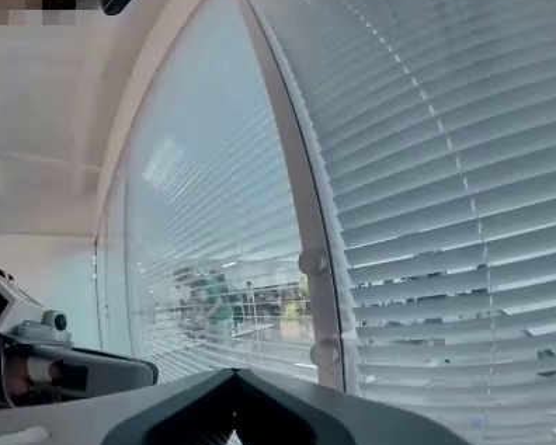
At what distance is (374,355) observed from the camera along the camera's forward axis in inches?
8.88

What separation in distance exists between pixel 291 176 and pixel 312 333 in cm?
25.2

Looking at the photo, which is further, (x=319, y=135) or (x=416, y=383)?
(x=319, y=135)

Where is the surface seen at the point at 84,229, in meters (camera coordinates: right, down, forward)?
(-3.299, -0.035, 2.813)

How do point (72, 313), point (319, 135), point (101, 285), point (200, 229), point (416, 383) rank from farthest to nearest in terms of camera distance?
point (72, 313), point (101, 285), point (200, 229), point (319, 135), point (416, 383)

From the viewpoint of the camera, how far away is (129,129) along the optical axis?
1.328 meters

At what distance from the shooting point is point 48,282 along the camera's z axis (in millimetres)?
2201

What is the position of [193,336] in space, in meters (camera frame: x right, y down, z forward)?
(-0.230, 0.309, 0.495)

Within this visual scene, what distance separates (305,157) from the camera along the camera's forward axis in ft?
1.141

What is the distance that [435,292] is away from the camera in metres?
0.207

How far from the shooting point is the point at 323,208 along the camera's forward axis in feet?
1.027

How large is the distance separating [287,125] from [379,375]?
16.13 inches

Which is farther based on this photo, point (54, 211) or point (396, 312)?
point (54, 211)

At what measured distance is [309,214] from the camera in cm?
32.8

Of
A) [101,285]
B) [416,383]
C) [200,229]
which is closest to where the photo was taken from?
[416,383]

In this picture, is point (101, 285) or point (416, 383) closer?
point (416, 383)

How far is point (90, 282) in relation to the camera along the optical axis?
258.3cm

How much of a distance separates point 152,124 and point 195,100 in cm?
46.6

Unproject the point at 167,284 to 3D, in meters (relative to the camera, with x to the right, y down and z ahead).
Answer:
(-0.366, 0.198, 0.624)

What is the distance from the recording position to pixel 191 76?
0.712m

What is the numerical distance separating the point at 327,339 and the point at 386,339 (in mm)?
82

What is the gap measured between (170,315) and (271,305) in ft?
1.452

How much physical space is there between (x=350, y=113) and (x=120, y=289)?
4.654 ft
